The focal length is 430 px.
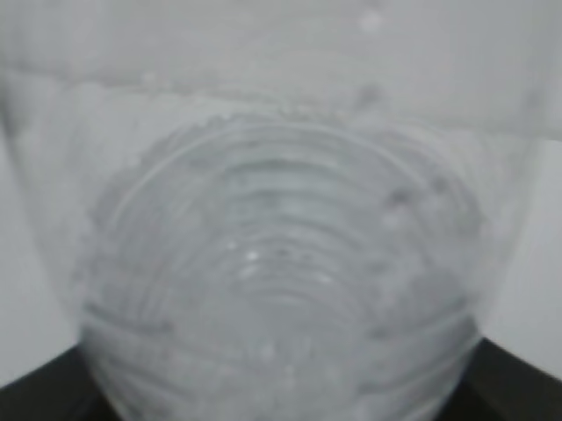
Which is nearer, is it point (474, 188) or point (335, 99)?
point (474, 188)

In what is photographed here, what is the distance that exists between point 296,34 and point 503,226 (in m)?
0.230

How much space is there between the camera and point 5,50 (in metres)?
0.490

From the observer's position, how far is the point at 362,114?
0.400 metres

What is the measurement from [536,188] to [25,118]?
1.488 ft

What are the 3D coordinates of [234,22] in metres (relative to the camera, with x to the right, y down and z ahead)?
(-0.044, -0.156, 0.390)

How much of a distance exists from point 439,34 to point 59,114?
0.357 meters

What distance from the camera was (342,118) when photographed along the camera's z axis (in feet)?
1.310

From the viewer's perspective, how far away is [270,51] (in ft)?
1.301

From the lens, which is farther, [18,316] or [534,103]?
[534,103]

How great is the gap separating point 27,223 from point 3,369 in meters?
0.116

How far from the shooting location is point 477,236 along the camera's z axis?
28.0cm

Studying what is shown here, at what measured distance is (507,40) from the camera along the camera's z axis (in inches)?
13.20

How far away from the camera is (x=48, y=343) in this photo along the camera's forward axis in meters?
0.228

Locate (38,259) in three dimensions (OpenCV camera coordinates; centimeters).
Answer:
(-15.6, 4.1, 27.6)

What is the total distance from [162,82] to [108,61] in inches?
2.41

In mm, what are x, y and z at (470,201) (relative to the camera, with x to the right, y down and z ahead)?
(132, 5, 306)

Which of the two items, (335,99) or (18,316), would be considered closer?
(18,316)

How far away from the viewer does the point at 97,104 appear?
44.1 cm

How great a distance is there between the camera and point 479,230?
11.19 inches

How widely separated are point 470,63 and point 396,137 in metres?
0.081

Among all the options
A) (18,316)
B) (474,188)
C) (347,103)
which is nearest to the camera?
(18,316)

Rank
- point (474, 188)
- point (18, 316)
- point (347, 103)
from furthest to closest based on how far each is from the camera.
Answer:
point (347, 103)
point (474, 188)
point (18, 316)
